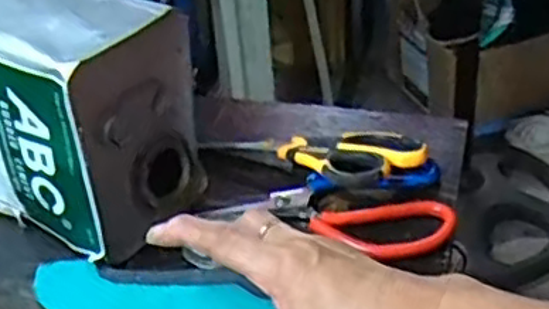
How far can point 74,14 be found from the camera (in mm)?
507

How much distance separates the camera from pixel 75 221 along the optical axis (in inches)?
20.94

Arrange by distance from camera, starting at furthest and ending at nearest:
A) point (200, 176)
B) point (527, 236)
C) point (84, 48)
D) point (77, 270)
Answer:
1. point (527, 236)
2. point (200, 176)
3. point (77, 270)
4. point (84, 48)

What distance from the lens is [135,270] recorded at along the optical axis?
522 millimetres

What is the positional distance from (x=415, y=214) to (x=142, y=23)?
0.226m

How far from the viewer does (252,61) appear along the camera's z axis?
1747mm

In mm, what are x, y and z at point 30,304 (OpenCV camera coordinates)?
(-157, 96, 520)

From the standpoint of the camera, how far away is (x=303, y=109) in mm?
685

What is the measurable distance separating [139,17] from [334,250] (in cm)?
20.0

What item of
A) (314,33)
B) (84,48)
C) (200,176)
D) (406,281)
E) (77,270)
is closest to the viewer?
(406,281)

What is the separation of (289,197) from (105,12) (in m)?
0.182

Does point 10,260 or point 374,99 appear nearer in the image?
point 10,260

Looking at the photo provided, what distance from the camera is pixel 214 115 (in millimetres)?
682

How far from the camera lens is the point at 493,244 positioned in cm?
159.7

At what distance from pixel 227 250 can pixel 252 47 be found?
1.317 m

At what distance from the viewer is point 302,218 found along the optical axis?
0.569 meters

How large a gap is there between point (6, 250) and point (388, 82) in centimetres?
174.1

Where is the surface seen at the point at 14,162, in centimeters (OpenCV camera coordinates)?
(-17.2, 0.5, 53.2)

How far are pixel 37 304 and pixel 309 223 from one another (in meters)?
0.188

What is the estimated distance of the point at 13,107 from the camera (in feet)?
1.658

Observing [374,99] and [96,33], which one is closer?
[96,33]

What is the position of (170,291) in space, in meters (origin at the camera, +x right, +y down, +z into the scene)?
(-0.064, 0.084, 0.498)
